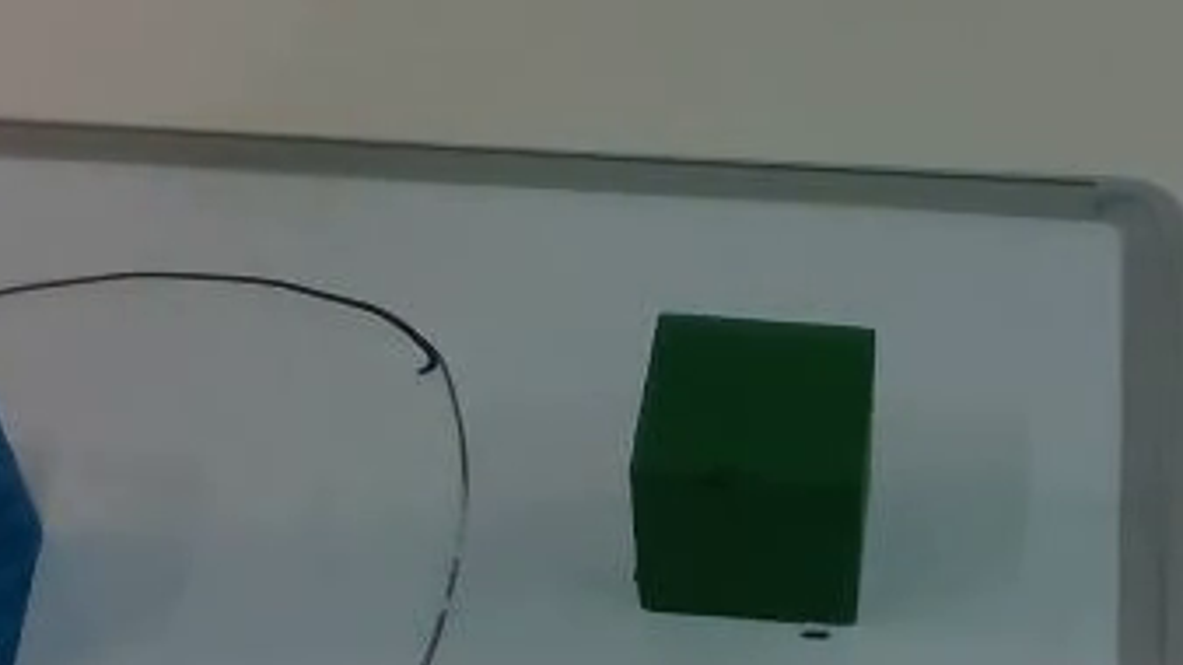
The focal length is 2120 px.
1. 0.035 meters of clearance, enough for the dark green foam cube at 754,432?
no
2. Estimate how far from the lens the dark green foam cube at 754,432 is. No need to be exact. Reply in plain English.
From the lens, the dark green foam cube at 754,432 is about 46 centimeters away.
